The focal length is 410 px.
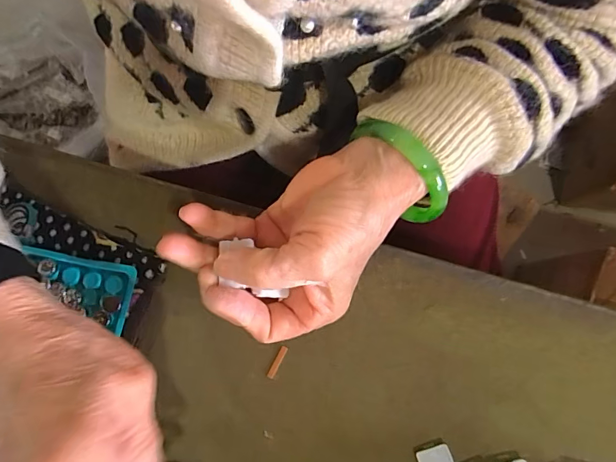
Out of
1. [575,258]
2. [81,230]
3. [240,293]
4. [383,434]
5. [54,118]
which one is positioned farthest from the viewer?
[54,118]

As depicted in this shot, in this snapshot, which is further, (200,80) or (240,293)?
(200,80)

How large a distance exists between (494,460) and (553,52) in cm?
25.1

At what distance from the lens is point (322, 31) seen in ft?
0.740

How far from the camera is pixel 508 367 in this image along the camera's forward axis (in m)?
0.256

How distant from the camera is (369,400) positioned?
0.851ft

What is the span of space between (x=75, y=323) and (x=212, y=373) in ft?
0.333

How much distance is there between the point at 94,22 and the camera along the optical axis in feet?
1.149

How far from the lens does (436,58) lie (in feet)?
0.862

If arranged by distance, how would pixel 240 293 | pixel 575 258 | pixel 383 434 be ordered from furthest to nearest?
pixel 575 258, pixel 383 434, pixel 240 293

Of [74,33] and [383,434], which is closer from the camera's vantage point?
[383,434]

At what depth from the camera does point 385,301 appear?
271 millimetres

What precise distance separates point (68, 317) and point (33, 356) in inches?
0.87

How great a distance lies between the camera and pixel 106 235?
0.285m

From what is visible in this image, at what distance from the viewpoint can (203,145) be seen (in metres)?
0.356

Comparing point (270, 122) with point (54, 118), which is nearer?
point (270, 122)

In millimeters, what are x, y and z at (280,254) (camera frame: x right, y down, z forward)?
(-13, 11, 199)

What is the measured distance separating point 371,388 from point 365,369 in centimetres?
1.2

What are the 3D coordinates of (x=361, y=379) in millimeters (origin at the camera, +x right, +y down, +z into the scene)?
(35, 95, 262)

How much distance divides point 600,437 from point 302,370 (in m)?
0.185

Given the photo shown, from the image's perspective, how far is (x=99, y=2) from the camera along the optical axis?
1.136ft

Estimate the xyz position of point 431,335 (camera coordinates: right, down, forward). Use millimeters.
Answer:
(79, 68, 263)

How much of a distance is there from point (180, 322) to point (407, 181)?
0.572 feet
